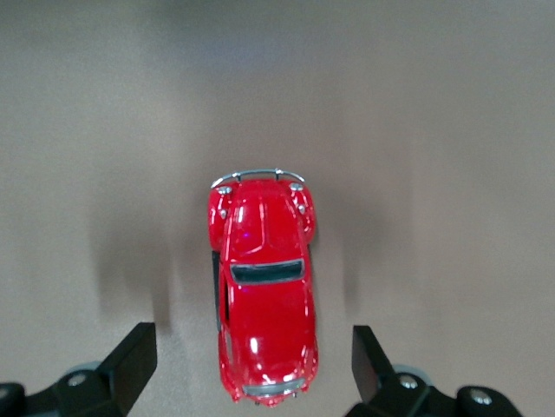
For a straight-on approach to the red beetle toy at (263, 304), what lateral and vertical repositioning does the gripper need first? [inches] right by 0.2 in, then up by 1.1 in
